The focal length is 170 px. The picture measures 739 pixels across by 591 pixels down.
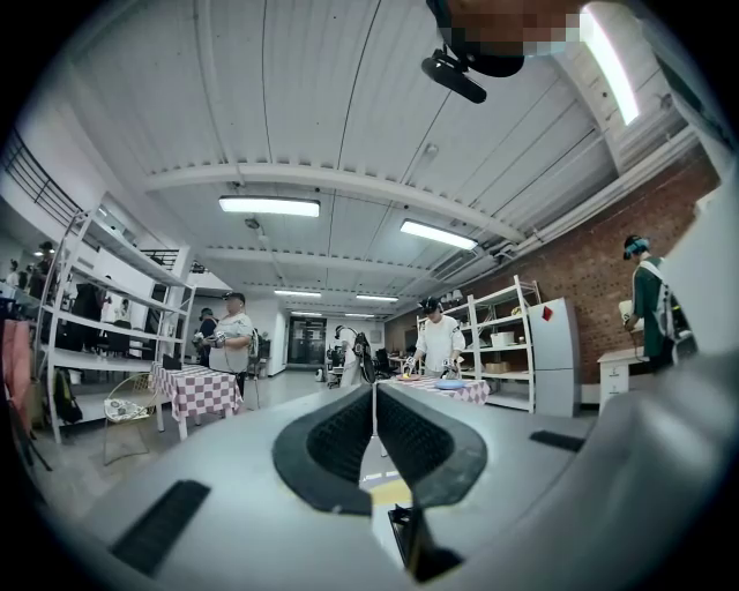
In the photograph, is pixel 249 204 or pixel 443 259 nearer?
pixel 249 204

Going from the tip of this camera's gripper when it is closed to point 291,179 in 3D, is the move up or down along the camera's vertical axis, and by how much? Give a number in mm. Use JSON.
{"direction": "up", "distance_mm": 1295}

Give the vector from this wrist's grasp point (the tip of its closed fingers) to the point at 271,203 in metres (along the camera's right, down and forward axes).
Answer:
(-1.104, -1.073, 1.519)

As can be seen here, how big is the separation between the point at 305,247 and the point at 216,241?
1852 mm

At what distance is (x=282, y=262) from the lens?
336.5cm

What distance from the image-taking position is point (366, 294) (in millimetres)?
4894

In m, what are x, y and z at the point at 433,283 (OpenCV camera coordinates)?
(1.706, -0.361, 4.660)

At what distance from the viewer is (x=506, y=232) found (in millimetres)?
2319

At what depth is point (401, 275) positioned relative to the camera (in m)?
4.179

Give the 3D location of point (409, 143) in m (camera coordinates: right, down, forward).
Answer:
(0.372, -1.520, 1.384)

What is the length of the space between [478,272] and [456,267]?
652mm

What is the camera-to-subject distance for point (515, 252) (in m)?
2.476

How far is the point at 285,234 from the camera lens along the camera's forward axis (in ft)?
9.001

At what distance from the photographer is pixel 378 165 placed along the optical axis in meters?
1.648

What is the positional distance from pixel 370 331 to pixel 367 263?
2.812 meters

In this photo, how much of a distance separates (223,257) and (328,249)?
7.507 feet

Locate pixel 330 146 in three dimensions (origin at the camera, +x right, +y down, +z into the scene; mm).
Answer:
(-409, -1503, 1395)

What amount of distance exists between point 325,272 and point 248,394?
128.88 inches

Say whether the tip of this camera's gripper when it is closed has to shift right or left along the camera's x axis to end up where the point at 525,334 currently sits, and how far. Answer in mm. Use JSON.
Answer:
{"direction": "right", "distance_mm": 2141}

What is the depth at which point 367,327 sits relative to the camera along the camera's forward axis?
582.3cm

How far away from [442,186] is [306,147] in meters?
1.622

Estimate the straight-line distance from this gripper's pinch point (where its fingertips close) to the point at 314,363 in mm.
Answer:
5915

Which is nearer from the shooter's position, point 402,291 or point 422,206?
point 422,206

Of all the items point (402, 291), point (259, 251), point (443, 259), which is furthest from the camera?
point (402, 291)

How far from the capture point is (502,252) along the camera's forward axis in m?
2.567

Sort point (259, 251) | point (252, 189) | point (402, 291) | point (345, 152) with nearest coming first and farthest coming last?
point (345, 152) < point (252, 189) < point (259, 251) < point (402, 291)
